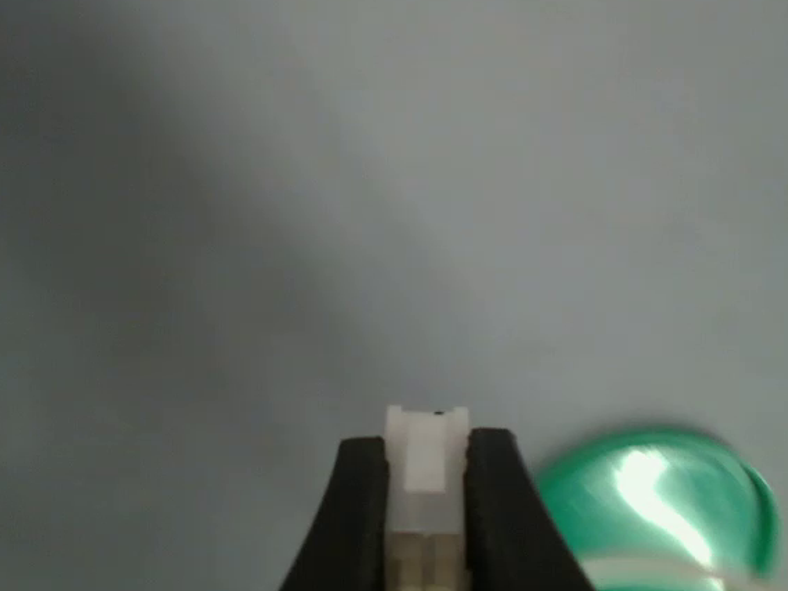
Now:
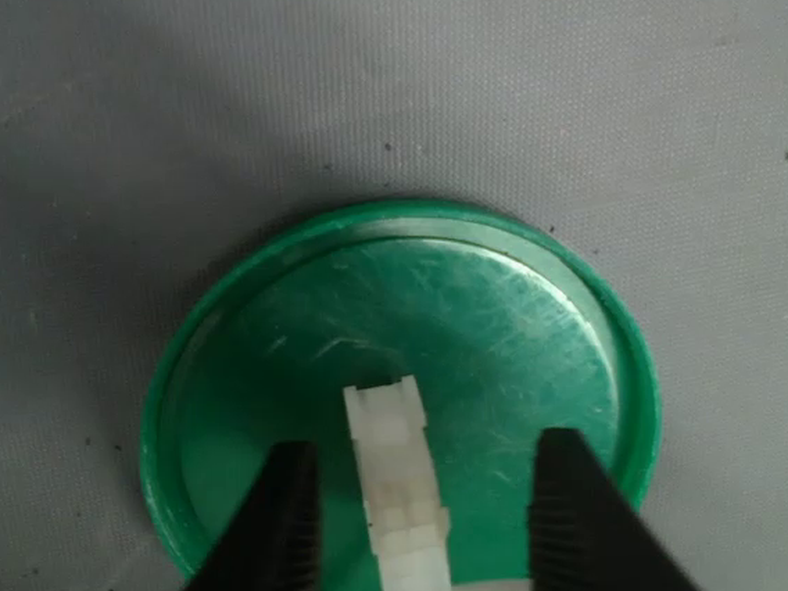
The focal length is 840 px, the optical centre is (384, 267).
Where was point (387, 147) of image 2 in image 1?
[732, 412]
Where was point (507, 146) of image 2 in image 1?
out of view
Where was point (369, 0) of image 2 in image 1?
[754, 341]
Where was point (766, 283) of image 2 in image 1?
out of view
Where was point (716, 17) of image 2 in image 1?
out of view
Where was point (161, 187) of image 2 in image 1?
[613, 405]
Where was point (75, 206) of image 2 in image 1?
[567, 403]
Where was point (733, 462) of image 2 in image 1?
out of view
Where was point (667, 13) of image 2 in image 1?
out of view
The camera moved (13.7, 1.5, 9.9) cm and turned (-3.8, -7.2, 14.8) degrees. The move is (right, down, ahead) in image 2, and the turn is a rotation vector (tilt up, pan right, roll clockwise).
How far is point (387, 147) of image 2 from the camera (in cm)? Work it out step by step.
Match in image 1: (732, 412)
Lens distortion: small
With the camera's turn undone = (732, 412) rotated by (3.8, 7.2, -14.8) degrees = (880, 250)
Shift in x = 880 − 387 = 493 px
Pixels from centre = 880 − 384 = 496 px
Depth = (focal length × move right − pixels from centre × move ahead) ÷ shift = (840 × 13.7 − 496 × 9.9) ÷ 493 = (11508 − 4910.4) ÷ 493 = 6597.6 ÷ 493 = 13.4 cm
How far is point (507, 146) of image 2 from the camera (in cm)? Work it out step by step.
Match in image 1: out of view, so can't triangulate
Estimated depth ≈ 13.8 cm
